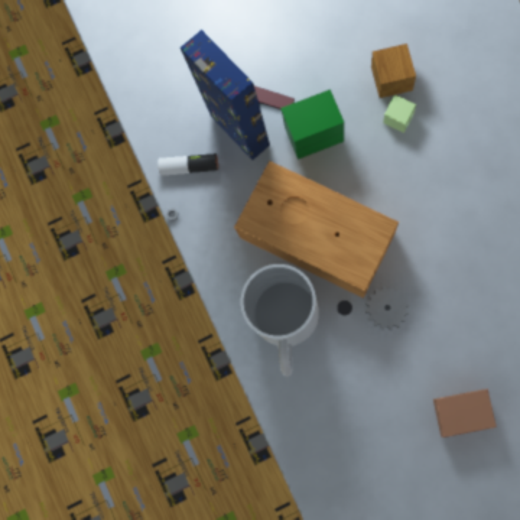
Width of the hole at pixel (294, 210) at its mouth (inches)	1.3
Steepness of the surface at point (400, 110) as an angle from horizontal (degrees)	1
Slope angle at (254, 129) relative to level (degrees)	90
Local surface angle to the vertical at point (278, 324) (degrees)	90
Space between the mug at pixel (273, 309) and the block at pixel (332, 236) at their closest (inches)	0.7
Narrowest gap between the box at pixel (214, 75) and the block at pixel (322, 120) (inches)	1.0
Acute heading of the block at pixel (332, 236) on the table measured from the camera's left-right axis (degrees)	27
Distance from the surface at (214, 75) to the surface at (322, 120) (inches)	6.3
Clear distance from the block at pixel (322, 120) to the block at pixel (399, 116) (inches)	2.1
